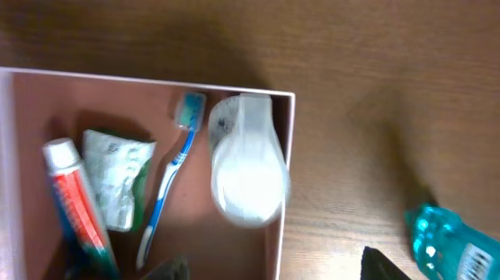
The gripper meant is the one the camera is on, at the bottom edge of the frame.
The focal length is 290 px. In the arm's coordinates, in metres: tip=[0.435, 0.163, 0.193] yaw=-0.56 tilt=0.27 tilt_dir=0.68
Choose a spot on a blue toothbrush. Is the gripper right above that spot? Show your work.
Blue toothbrush: pixel (190, 110)
Spot straight below the gripper: (247, 161)
Offset right in the image: about -0.053 m
Offset up in the image: about 0.051 m
Image right, in the arm's axes = (cos(yaw), sin(yaw)) = (cos(-0.56), sin(-0.56)) = (0.847, -0.531)
Image up, in the arm's axes = (-sin(yaw), cos(yaw)) = (0.531, 0.847)
Move = offset right * image right + offset up * image up = -0.053 * (0.847, -0.531) + 0.051 * (0.531, 0.847) = (-0.018, 0.071) m
New position = tip + move = (0.435, 0.163) + (-0.018, 0.071) = (0.417, 0.234) m
Length of the move = sqrt((-0.018)^2 + 0.071^2) = 0.073 m
Lined up (within 0.02 m)? 0.073 >= 0.02, so no
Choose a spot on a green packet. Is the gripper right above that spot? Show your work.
Green packet: pixel (116, 155)
Spot straight below the gripper: (247, 161)
Offset right in the image: about -0.114 m
Offset up in the image: about 0.012 m
Image right, in the arm's axes = (cos(yaw), sin(yaw)) = (cos(-0.56), sin(-0.56)) = (0.847, -0.531)
Image up, in the arm's axes = (-sin(yaw), cos(yaw)) = (0.531, 0.847)
Move = offset right * image right + offset up * image up = -0.114 * (0.847, -0.531) + 0.012 * (0.531, 0.847) = (-0.090, 0.071) m
New position = tip + move = (0.435, 0.163) + (-0.090, 0.071) = (0.345, 0.234) m
Length of the move = sqrt((-0.090)^2 + 0.071^2) = 0.115 m
Lined up (within 0.02 m)? 0.115 >= 0.02, so no
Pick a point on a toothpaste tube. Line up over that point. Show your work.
Toothpaste tube: pixel (67, 174)
Spot straight below the gripper: (247, 161)
Offset right in the image: about -0.139 m
Offset up in the image: about 0.002 m
Image right, in the arm's axes = (cos(yaw), sin(yaw)) = (cos(-0.56), sin(-0.56)) = (0.847, -0.531)
Image up, in the arm's axes = (-sin(yaw), cos(yaw)) = (0.531, 0.847)
Move = offset right * image right + offset up * image up = -0.139 * (0.847, -0.531) + 0.002 * (0.531, 0.847) = (-0.117, 0.076) m
New position = tip + move = (0.435, 0.163) + (-0.117, 0.076) = (0.318, 0.239) m
Length of the move = sqrt((-0.117)^2 + 0.076^2) = 0.140 m
Already lined up (within 0.02 m)? 0.140 >= 0.02, so no
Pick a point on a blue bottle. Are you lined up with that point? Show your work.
Blue bottle: pixel (497, 277)
Spot straight below the gripper: (247, 161)
Offset right in the image: about 0.188 m
Offset up in the image: about -0.076 m
Image right, in the arm's axes = (cos(yaw), sin(yaw)) = (cos(-0.56), sin(-0.56)) = (0.847, -0.531)
Image up, in the arm's axes = (-sin(yaw), cos(yaw)) = (0.531, 0.847)
Move = offset right * image right + offset up * image up = 0.188 * (0.847, -0.531) + (-0.076) * (0.531, 0.847) = (0.119, -0.164) m
New position = tip + move = (0.435, 0.163) + (0.119, -0.164) = (0.554, -0.001) m
Length of the move = sqrt(0.119^2 + (-0.164)^2) = 0.203 m
Lined up (within 0.02 m)? 0.203 >= 0.02, so no
